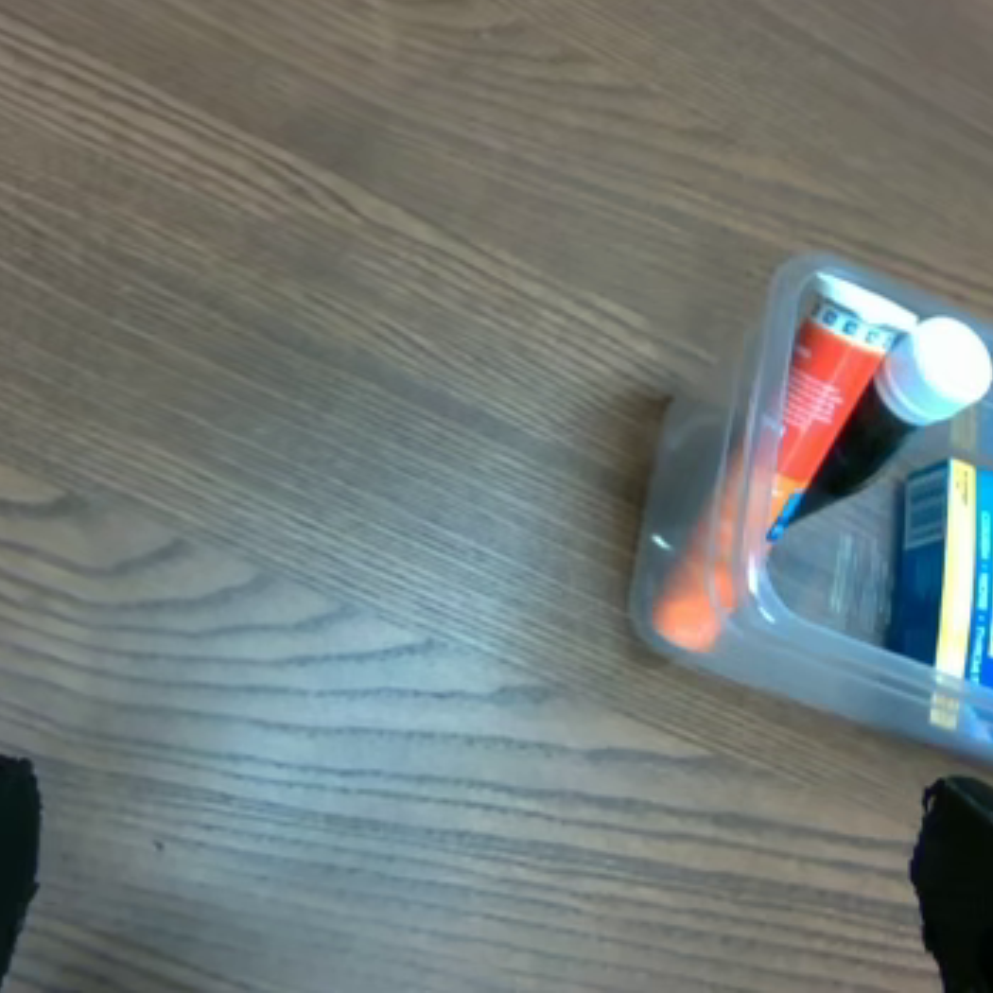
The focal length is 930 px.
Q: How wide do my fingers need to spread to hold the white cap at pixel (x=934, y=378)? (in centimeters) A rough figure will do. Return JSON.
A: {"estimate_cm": 3}
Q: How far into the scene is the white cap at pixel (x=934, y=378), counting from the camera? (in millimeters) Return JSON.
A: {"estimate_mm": 290}
